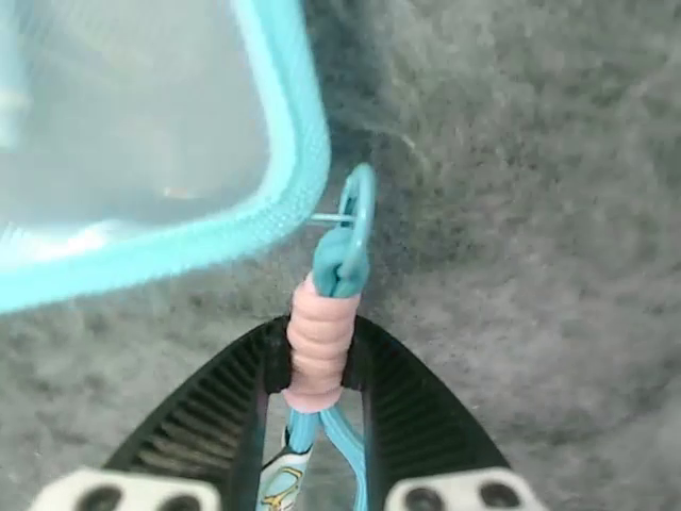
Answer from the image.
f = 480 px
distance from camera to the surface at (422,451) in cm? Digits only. 8.6
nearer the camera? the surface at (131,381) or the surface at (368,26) surface at (368,26)
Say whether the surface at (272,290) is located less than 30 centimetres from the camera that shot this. Yes
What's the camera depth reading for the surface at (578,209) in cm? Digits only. 13.4
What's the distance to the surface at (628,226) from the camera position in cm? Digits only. 13.5
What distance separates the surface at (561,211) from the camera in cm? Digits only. 13.4
